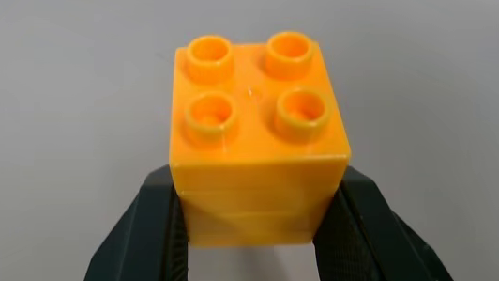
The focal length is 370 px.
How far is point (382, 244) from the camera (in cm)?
6.2
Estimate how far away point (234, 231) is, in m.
0.08
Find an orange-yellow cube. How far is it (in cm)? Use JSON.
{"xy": [261, 152], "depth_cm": 6.6}
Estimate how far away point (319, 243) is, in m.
0.09
